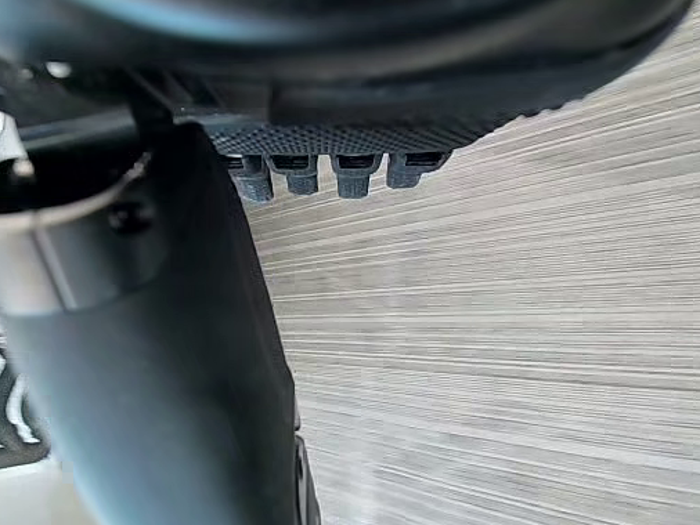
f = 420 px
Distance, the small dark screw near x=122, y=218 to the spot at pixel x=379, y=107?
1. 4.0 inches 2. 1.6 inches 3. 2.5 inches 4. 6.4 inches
2. 1.6 inches
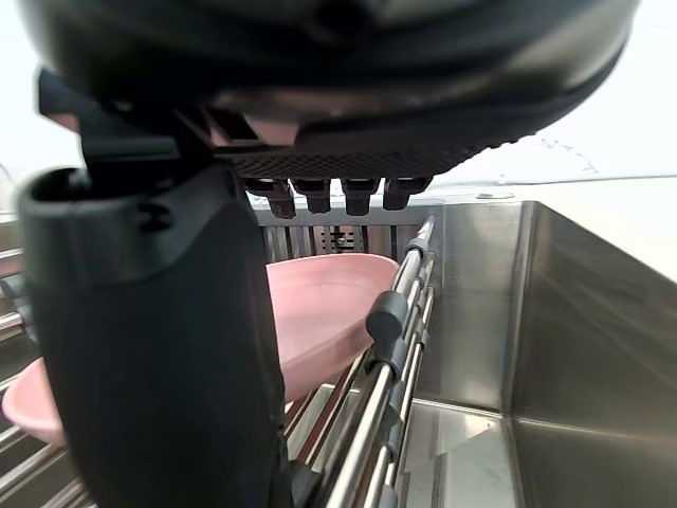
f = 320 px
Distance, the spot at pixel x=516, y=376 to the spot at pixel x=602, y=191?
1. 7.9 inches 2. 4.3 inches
1. 7.9 inches
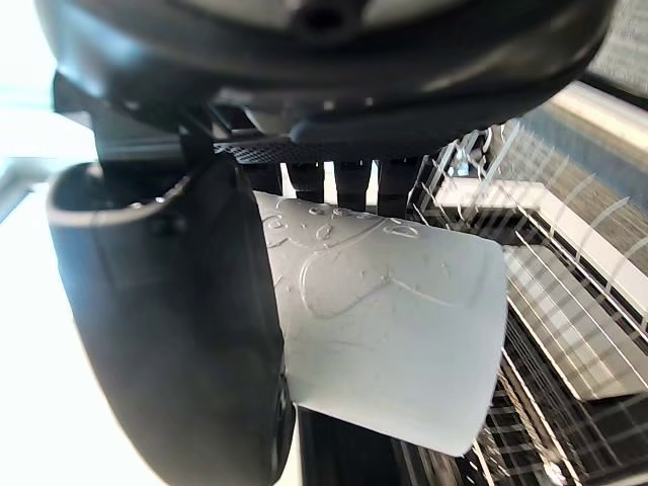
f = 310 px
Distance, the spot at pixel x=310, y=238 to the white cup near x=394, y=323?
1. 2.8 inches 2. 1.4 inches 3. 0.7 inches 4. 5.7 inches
2. 1.4 inches
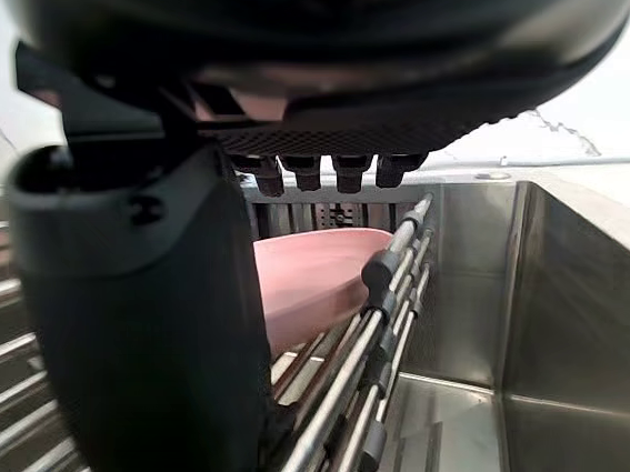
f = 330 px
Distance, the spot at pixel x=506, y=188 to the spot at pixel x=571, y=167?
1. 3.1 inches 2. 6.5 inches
2. 6.5 inches
